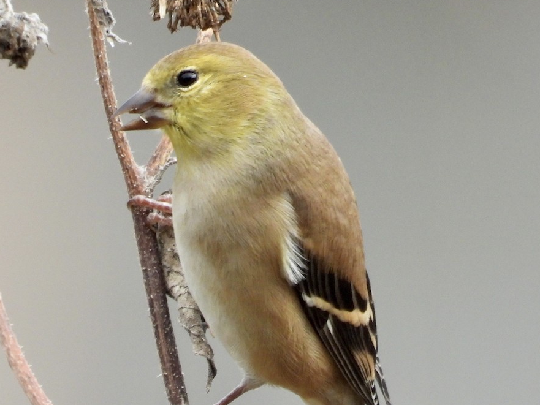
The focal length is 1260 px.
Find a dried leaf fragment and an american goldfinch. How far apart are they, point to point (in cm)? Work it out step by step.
Dried leaf fragment: at (185, 300), depth ≈ 26.3 cm
American goldfinch: at (270, 244), depth ≈ 28.0 cm
Offset in the image plane ≈ 2.2 cm
Depth offset = 28.0 − 26.3 = 1.7 cm
Distance = √(offset in the image plane² + depth offset²) = √(2.2² + 1.7²) = 2.8 cm
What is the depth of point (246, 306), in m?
0.284
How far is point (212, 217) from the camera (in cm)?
27.4
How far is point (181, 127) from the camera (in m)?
0.273
